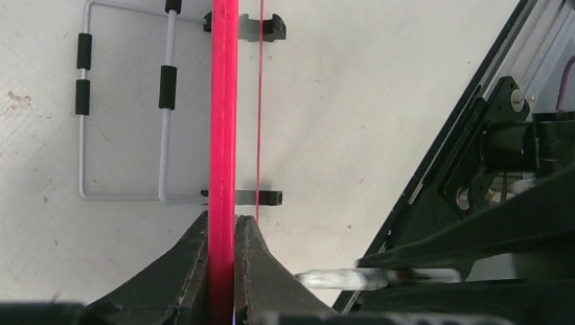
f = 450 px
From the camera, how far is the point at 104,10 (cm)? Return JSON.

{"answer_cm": 34.1}

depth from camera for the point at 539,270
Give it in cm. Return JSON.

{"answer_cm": 19.5}

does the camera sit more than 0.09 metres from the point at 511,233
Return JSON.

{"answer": true}

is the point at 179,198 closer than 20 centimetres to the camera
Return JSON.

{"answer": false}

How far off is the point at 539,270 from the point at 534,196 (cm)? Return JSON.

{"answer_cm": 3.5}

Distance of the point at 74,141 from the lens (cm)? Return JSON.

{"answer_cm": 33.0}

